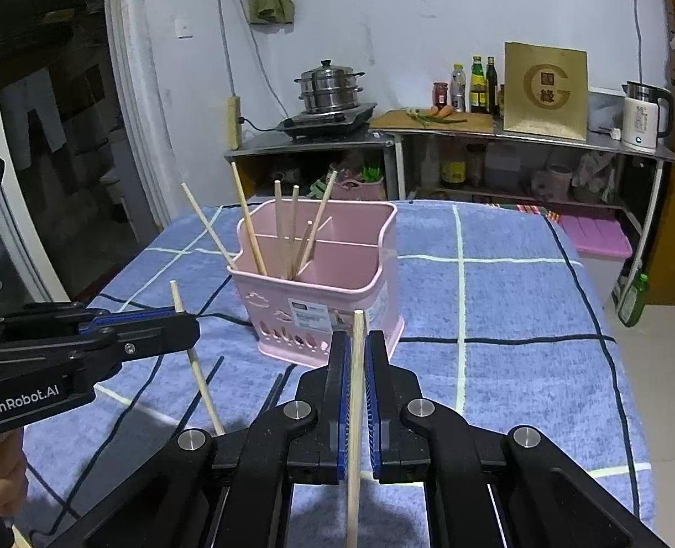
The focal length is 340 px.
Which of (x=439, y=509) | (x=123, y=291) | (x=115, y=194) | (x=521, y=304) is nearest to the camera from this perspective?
(x=439, y=509)

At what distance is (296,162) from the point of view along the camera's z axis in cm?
146.1

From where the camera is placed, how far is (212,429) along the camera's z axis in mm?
286

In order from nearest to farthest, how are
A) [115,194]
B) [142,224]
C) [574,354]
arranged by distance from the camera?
[574,354]
[142,224]
[115,194]

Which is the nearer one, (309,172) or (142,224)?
(309,172)

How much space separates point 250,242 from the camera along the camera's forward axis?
0.338 metres

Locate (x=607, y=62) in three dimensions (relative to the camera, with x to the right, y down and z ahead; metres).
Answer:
(1.170, -0.911, 0.900)

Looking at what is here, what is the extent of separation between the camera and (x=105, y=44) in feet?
6.057

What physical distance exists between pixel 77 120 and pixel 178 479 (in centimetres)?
349.2

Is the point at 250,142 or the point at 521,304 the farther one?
the point at 250,142

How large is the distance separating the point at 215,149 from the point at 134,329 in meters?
1.364

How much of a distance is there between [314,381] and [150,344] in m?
0.086

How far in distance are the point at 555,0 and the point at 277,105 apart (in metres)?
1.477

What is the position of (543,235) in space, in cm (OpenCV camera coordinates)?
(32.2, -5.7, 46.1)

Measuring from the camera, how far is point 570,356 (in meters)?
0.275

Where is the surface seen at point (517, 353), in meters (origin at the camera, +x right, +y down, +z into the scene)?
(0.179, 0.082, 0.301)

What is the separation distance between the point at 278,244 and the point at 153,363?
0.219m

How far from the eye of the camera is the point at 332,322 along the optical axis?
29.0 cm

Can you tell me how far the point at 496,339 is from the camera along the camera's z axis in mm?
322

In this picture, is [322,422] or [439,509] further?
[322,422]

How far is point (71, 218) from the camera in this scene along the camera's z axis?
2.719m

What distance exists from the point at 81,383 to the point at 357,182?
4.088 ft

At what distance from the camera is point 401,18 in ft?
3.916
